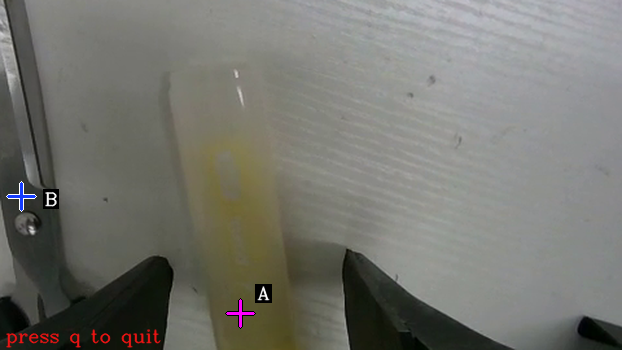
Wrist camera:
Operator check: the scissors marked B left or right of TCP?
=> left
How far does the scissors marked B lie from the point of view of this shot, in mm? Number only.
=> 141
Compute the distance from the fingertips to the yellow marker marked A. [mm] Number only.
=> 15
